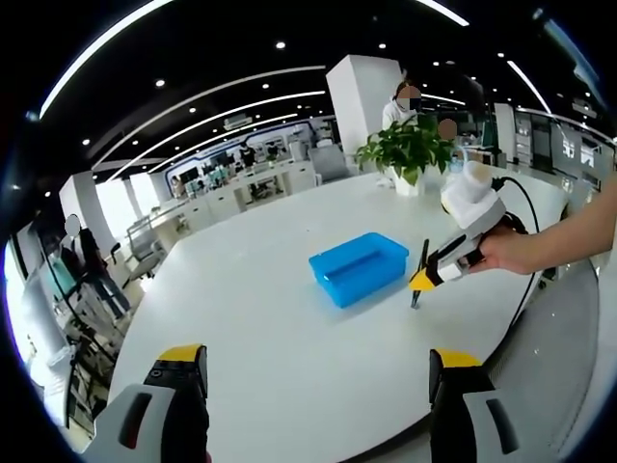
Input: Is point (x=440, y=324) more remote from the camera than point (x=411, y=154)? True or false?
Output: False.
Input: Report the depth value at point (x=195, y=353).
Output: 8.0 centimeters.
Input: Point (x=362, y=96) is it farther from camera than point (x=408, y=346)? True or false?
Output: True.
Input: I'd like to know the distance between point (x=405, y=412) and point (x=440, y=324).
Output: About 15.0 centimeters, straight-line.
